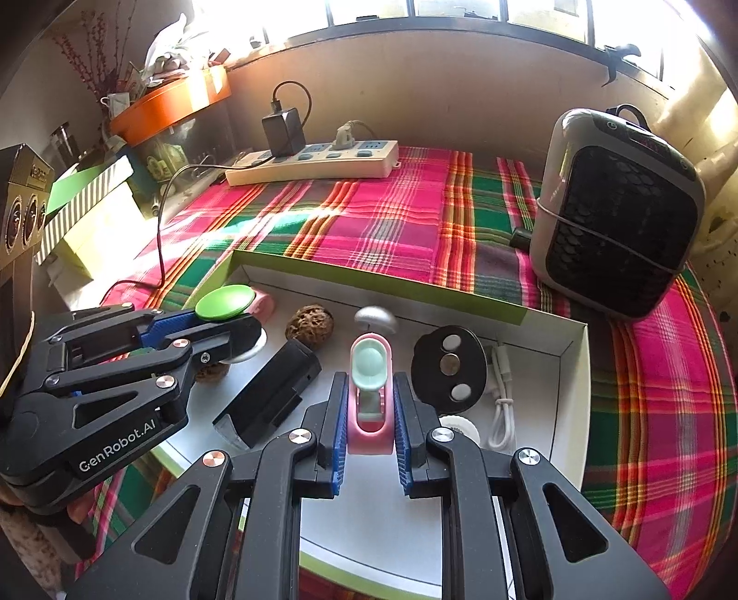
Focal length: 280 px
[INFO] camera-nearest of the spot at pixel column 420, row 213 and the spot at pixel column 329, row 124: spot at pixel column 420, row 213
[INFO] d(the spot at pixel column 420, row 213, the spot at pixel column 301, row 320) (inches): 6.5
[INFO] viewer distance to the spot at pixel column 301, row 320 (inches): 6.3
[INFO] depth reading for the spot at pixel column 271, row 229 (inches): 10.7
